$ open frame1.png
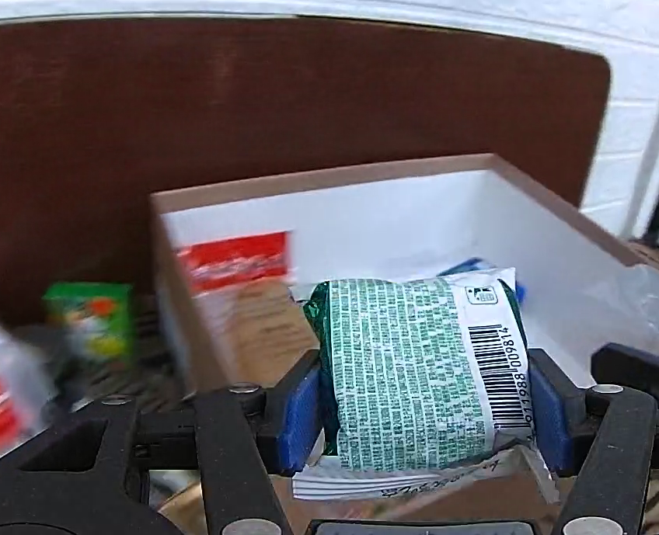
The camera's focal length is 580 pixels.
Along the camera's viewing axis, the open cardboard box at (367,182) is 45.7cm out.
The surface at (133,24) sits 33.2cm from the camera.
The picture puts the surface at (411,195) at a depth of 48.4cm.
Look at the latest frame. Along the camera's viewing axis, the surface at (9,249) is 36.4cm out.
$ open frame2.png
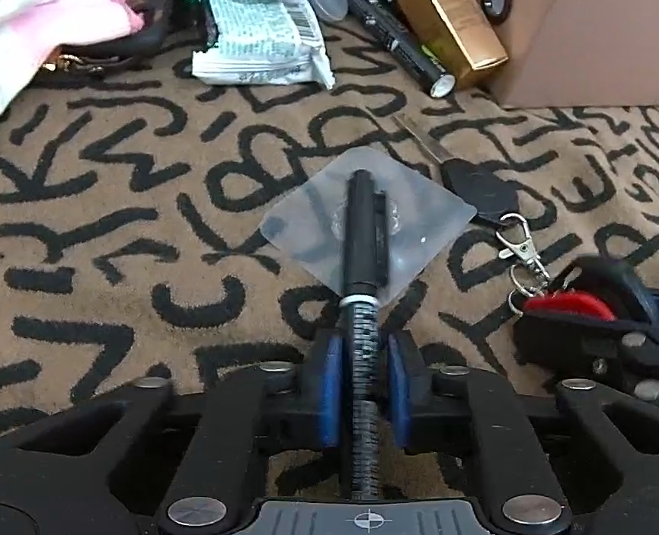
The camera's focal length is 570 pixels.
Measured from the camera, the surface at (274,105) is 23.8cm away.
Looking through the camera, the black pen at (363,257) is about 16.6cm away.
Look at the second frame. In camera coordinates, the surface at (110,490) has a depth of 6.7cm.
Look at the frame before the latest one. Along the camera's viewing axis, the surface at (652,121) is 69.7cm out.
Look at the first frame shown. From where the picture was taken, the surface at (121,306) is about 38.5cm away.
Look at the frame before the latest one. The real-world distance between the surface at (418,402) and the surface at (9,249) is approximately 34.4cm.
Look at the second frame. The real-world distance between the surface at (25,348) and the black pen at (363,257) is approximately 10.3cm.
